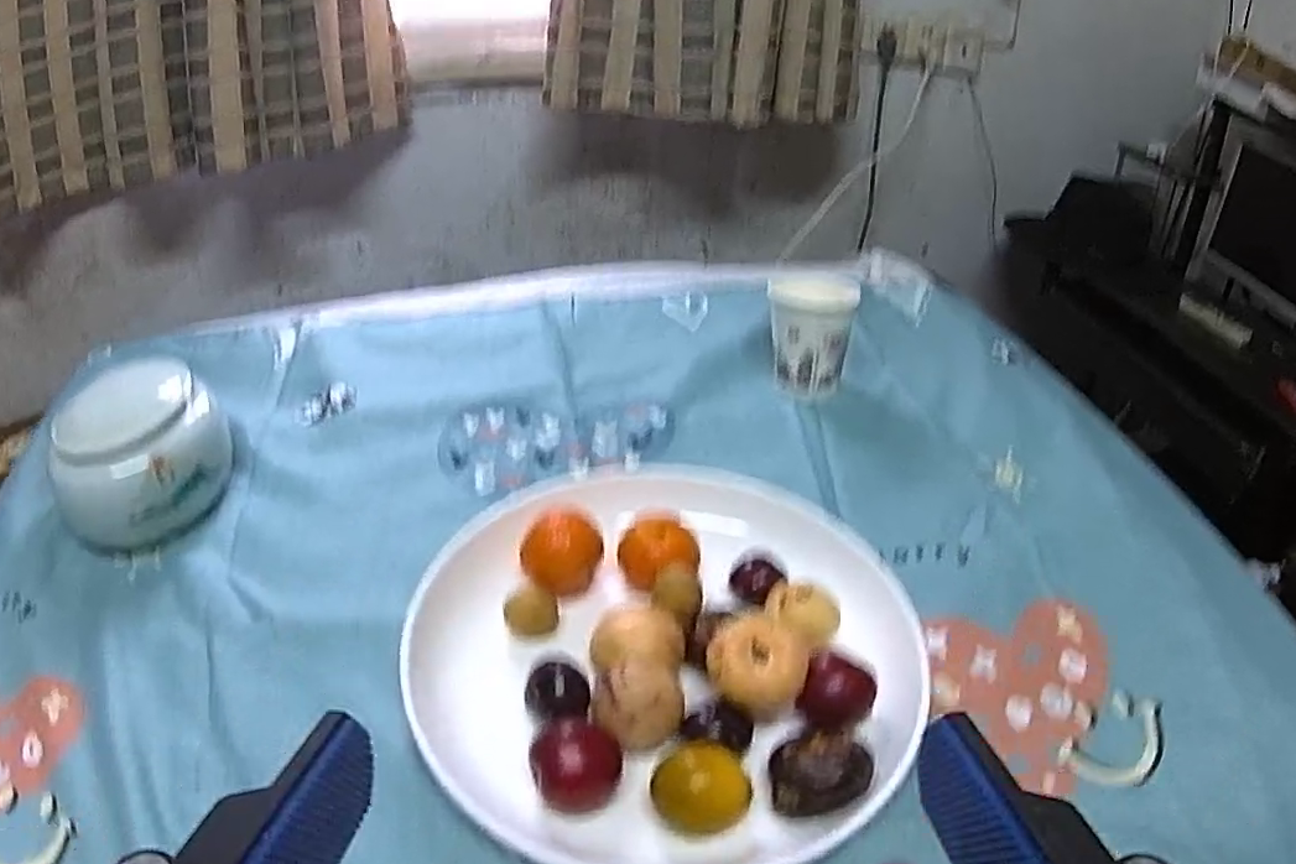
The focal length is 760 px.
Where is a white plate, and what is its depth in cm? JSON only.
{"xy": [458, 703], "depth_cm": 34.6}
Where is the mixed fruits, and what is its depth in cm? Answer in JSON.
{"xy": [662, 666], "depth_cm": 33.7}
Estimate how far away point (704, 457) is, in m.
0.521
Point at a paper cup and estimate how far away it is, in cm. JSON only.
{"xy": [813, 334], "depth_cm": 54.7}
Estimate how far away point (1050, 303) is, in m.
1.207
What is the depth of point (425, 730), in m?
0.313
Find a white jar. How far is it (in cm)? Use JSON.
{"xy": [139, 456], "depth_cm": 39.1}
